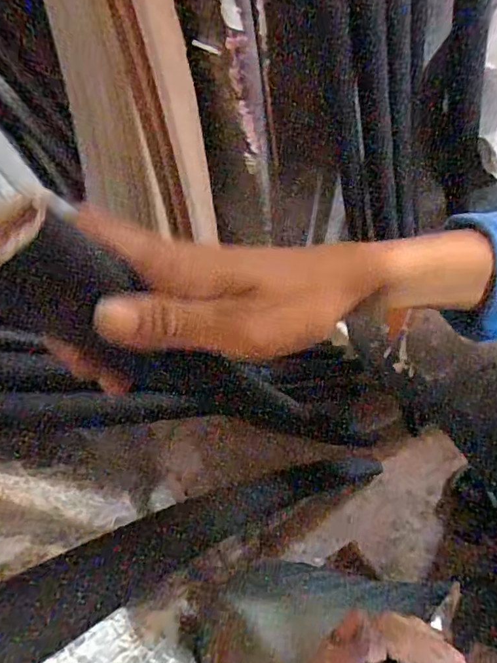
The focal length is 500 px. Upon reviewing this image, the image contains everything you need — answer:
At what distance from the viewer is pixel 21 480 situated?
1.120ft

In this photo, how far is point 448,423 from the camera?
0.501 m

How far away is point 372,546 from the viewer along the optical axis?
0.735m

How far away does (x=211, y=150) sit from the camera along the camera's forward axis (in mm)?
584

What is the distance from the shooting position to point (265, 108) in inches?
20.17

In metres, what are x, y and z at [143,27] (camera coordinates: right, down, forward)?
(-0.094, -0.283, 0.457)

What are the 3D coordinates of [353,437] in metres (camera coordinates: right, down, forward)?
(0.117, 0.111, 0.529)

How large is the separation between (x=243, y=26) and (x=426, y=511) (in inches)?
27.12

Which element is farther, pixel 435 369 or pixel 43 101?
pixel 43 101

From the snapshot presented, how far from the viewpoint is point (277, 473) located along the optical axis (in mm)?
521

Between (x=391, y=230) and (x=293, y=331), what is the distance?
465mm

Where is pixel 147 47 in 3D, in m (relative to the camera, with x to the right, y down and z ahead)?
(-0.094, -0.275, 0.476)

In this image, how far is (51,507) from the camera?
36.0 centimetres

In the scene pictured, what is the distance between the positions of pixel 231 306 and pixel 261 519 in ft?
1.187

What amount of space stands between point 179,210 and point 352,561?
0.521 meters

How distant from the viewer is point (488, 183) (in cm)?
55.0

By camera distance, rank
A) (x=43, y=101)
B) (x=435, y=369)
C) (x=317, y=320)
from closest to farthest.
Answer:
1. (x=317, y=320)
2. (x=435, y=369)
3. (x=43, y=101)

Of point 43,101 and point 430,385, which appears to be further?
point 43,101

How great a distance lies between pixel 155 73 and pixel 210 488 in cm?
42.1

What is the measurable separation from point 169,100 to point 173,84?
0.021 metres

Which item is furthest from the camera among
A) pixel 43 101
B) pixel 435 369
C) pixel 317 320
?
pixel 43 101

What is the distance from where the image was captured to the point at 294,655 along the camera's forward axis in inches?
16.74
